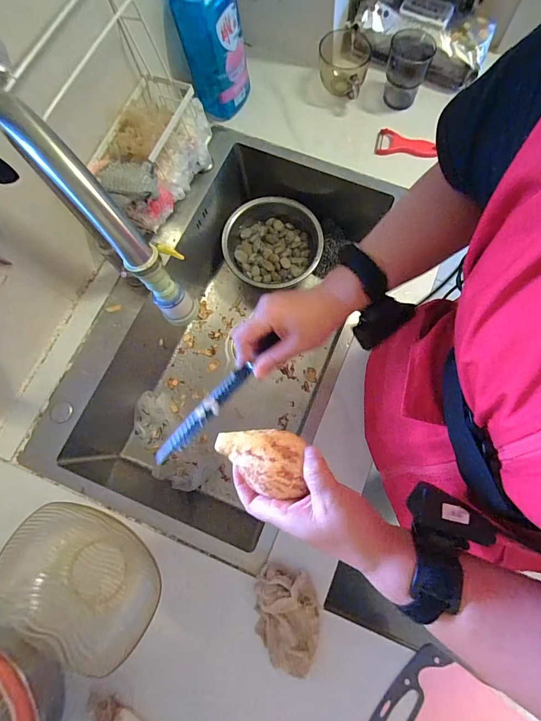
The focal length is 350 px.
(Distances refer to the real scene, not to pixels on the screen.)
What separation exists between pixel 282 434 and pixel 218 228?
60.7 centimetres

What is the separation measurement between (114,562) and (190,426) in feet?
1.19

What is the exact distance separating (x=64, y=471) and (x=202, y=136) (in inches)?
24.35

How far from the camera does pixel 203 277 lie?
849 millimetres

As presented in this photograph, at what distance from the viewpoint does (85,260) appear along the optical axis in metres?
0.67

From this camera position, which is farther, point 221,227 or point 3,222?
point 221,227

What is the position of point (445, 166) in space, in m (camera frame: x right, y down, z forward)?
(0.165, -0.180, 0.309)

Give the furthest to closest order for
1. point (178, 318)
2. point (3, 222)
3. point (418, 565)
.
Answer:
1. point (3, 222)
2. point (178, 318)
3. point (418, 565)

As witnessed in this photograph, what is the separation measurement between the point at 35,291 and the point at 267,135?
0.53m

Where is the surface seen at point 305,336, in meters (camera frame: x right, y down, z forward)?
(0.039, -0.025, 0.361)

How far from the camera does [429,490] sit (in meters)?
0.29

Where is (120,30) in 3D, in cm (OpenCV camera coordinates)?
(-21.8, -49.0, 53.9)

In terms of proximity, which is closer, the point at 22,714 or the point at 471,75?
the point at 22,714

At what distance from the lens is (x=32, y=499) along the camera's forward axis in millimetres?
603

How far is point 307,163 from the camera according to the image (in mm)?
727

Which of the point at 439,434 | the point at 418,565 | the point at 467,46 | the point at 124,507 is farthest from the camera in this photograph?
the point at 467,46

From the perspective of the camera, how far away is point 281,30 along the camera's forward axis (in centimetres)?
71.7

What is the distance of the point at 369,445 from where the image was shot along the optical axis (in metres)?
0.58

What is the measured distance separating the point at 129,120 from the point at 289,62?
1.430ft

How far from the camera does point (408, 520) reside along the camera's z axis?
49.4cm

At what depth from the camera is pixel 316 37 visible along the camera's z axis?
0.74 metres

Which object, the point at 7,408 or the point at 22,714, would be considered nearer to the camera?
the point at 22,714

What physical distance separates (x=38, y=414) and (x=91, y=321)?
0.18 meters
